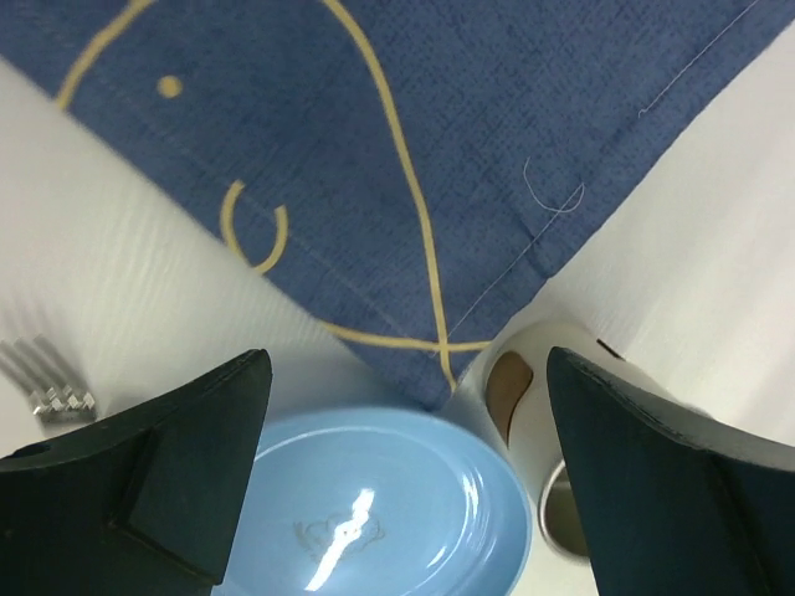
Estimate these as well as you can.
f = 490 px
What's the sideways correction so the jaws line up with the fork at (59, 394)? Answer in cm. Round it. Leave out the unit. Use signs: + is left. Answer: +15
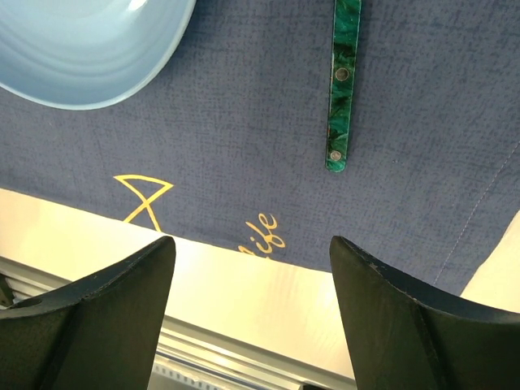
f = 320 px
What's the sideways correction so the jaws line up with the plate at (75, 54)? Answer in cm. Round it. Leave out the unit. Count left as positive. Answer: +11
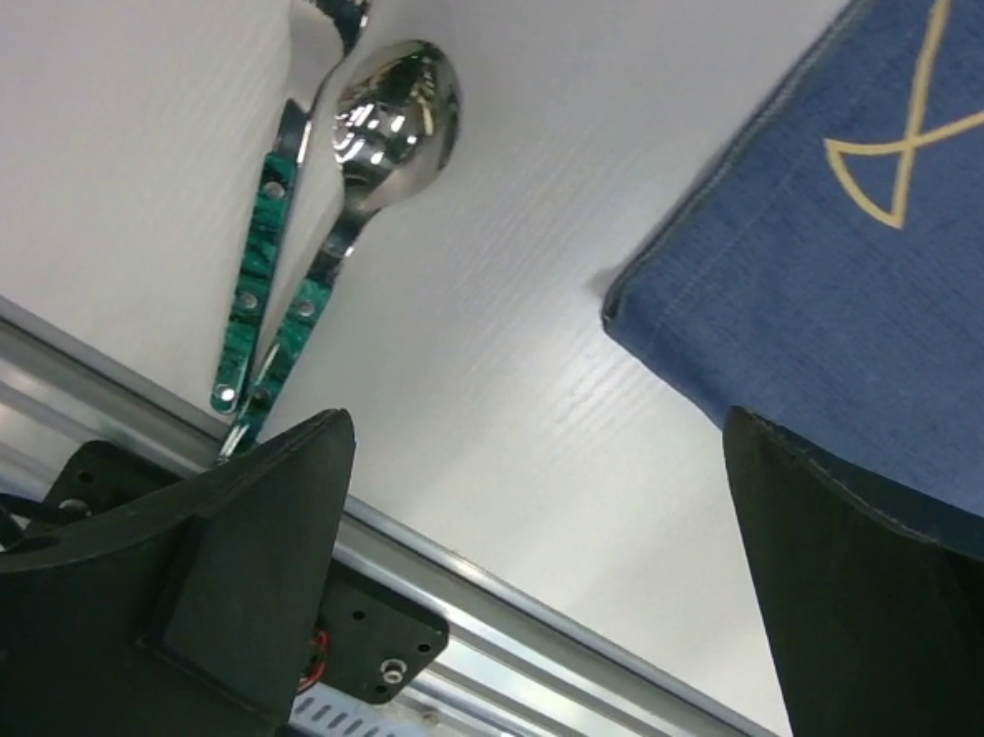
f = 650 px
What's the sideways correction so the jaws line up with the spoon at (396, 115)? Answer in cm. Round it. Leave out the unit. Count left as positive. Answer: +5
